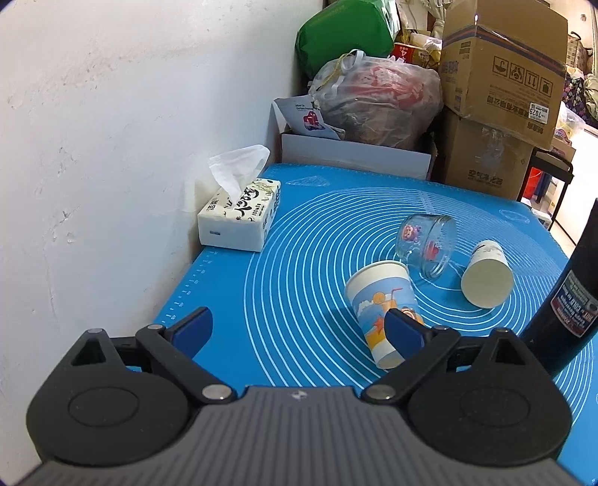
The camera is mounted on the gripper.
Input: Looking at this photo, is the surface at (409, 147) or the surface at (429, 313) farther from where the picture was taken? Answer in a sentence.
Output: The surface at (409, 147) lies farther out.
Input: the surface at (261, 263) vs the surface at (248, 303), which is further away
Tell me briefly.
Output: The surface at (261, 263).
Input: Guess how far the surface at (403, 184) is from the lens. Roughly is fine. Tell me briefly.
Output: 59 cm.
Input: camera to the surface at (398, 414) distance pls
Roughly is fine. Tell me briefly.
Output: 5 cm, roughly.
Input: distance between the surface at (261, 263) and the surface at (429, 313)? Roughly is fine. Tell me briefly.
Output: ~22 cm
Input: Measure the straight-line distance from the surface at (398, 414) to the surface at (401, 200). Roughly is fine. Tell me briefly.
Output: roughly 52 cm
